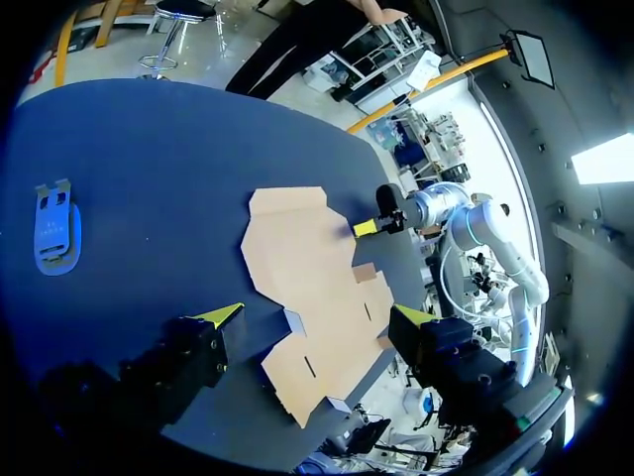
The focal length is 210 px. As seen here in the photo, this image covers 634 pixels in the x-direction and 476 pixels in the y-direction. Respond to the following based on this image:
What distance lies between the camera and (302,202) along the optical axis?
0.378 m

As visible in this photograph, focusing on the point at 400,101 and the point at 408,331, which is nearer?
the point at 408,331

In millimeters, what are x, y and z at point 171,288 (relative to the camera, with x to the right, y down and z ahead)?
(-162, 61, 183)

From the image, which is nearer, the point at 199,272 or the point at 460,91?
the point at 199,272

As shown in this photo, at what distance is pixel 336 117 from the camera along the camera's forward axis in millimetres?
2620

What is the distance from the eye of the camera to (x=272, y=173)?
0.351 m

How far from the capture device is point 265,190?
31.0cm

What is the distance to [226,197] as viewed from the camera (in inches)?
10.66

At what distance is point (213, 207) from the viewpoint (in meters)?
0.252

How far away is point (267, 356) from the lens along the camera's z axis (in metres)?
0.234

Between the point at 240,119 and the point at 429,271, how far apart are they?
149.1 cm

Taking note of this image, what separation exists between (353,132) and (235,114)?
2.755ft

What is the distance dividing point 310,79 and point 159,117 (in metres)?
2.829

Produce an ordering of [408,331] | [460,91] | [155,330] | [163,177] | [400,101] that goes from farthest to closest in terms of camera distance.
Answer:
[460,91] → [400,101] → [163,177] → [155,330] → [408,331]

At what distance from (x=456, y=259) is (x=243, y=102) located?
213.9 centimetres

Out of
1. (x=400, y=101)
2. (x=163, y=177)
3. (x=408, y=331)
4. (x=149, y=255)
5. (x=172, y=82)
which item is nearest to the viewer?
(x=408, y=331)

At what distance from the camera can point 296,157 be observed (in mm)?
415

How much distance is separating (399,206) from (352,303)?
8.98 inches

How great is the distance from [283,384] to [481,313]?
5.176 feet

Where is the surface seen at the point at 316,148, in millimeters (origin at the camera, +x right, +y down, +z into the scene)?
(-5, -206, 482)

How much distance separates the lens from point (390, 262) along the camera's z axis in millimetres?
574

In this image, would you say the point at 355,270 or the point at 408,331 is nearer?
the point at 408,331

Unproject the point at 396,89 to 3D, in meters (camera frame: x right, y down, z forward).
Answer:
(1.468, -2.688, 3.068)
